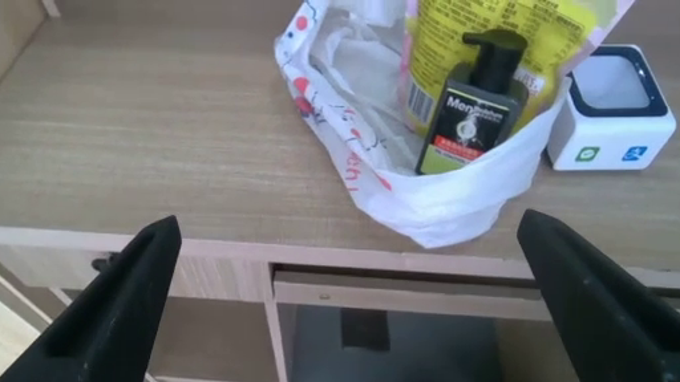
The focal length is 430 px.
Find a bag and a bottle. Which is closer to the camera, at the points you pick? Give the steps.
Bag: at (340, 44), depth ≈ 51.5 cm
Bottle: at (485, 97), depth ≈ 33.1 cm
Comparison: 33.1 < 51.5
Answer: bottle
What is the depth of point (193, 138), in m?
0.44
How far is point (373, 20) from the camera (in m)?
0.52
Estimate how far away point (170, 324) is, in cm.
95.8
